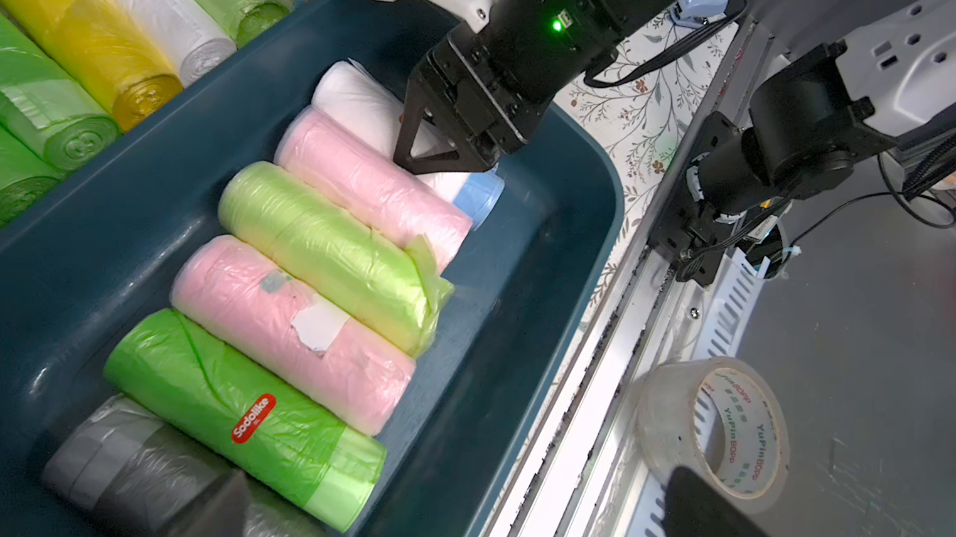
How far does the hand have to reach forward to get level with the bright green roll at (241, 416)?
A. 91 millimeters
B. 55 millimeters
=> A
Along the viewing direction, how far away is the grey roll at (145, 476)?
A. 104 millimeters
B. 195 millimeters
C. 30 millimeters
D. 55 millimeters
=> B
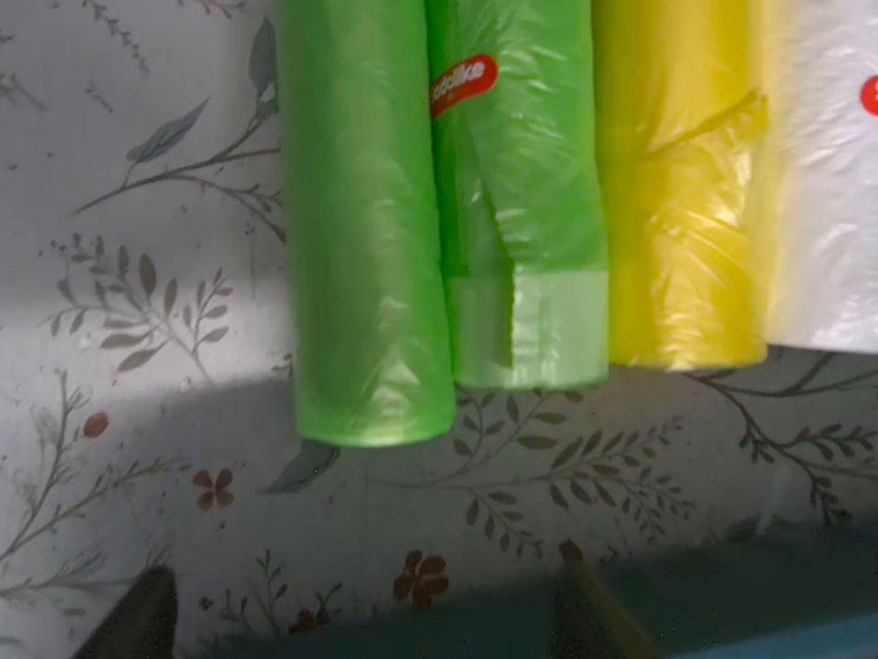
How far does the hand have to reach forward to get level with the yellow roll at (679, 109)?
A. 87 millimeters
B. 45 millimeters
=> A
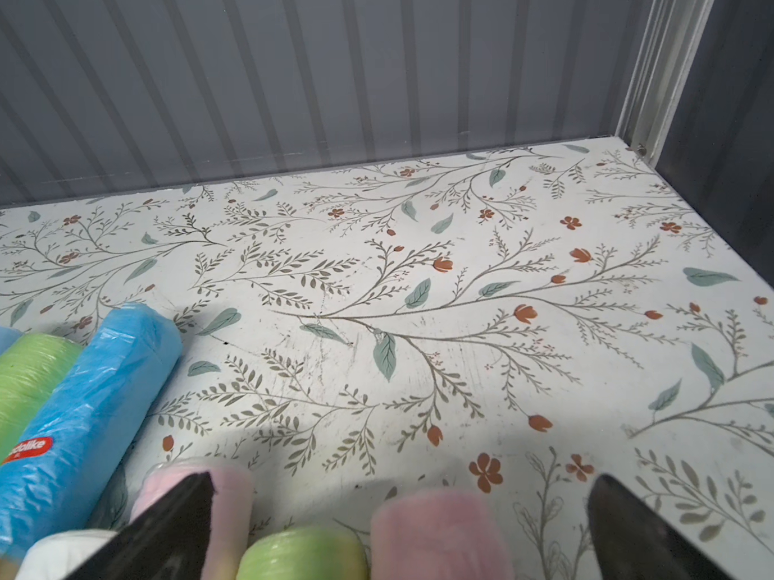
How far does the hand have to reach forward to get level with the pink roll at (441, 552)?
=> 15 millimeters.
